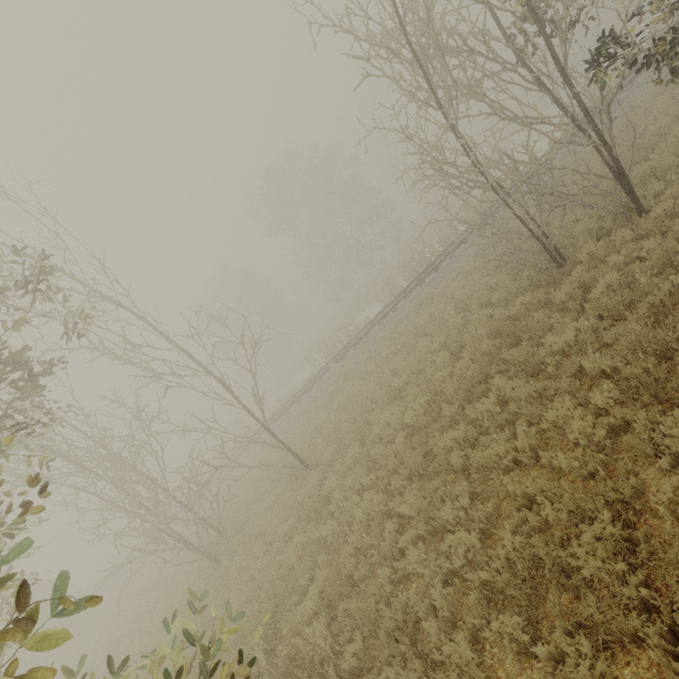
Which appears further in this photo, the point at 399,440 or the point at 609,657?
the point at 399,440

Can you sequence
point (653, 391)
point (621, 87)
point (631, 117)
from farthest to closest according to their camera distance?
1. point (631, 117)
2. point (621, 87)
3. point (653, 391)

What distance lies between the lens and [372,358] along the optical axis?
18485 mm

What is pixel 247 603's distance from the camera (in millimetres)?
9763

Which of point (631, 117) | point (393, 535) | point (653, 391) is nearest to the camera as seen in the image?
point (653, 391)

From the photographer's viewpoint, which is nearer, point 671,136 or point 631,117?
point 671,136

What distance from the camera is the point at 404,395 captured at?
38.7 ft

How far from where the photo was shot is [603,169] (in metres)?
12.8

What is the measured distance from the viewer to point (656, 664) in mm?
3393

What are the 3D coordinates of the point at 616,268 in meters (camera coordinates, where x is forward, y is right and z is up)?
(8.10, 5.87, 1.49)

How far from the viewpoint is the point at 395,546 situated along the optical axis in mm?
6886

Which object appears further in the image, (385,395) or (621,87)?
(385,395)

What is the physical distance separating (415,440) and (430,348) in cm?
494

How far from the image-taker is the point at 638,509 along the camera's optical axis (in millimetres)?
4302

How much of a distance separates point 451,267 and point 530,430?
13.3 meters

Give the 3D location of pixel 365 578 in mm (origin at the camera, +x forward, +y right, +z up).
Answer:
(7193, 512, -4668)

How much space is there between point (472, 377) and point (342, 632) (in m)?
6.14

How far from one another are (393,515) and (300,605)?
2619 mm

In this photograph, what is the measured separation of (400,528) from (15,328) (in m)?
7.73

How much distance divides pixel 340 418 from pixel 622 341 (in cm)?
1072

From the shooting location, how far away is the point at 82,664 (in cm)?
335

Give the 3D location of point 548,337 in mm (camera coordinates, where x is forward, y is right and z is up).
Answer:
(7611, 4196, 23)

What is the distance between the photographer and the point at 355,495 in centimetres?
939
